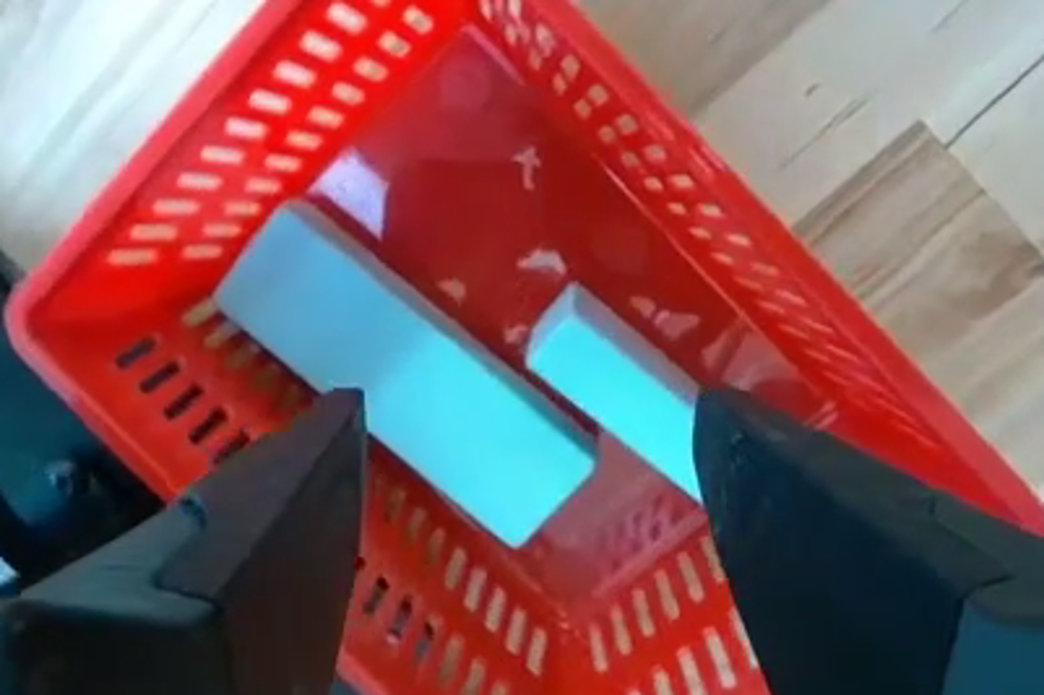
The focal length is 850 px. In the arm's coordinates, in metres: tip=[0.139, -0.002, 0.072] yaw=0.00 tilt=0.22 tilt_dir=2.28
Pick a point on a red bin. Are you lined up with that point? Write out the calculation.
Red bin: at (147, 251)
Where the gripper would land: (561, 324)
Gap right in the image: about -0.082 m
Gap up in the image: about 0.015 m
Image right, in the arm's axes = (cos(yaw), sin(yaw)) = (cos(0.00), sin(0.00)) = (1.000, 0.000)
Image up, in the arm's axes = (-sin(yaw), cos(yaw)) = (0.000, 1.000)
Move = gap right * image right + gap up * image up = -0.082 * (1.000, 0.000) + 0.015 * (0.000, 1.000) = (-0.082, 0.015) m
Target = tip + move = (0.139, -0.002) + (-0.082, 0.015) = (0.057, 0.013) m
Distance to move = sqrt((-0.082)^2 + 0.015^2) = 0.083 m
Lined up (within 0.02 m)? 0.083 >= 0.02, so no
